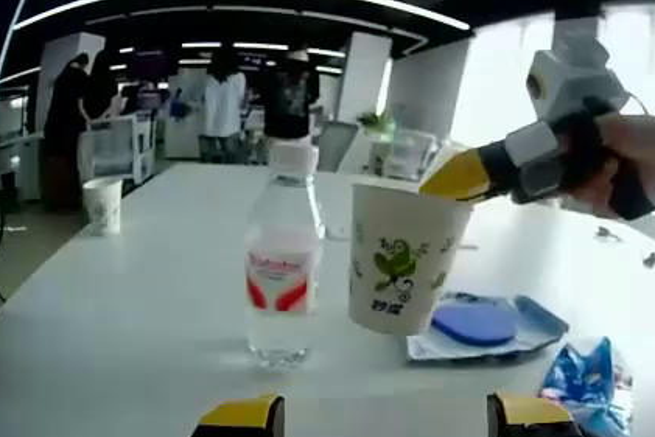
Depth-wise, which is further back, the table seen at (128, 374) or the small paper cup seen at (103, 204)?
the small paper cup
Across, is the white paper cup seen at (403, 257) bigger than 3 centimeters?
yep
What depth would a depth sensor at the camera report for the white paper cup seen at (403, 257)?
approximately 17.8 centimeters
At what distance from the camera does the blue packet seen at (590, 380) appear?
approximately 27.5 centimeters
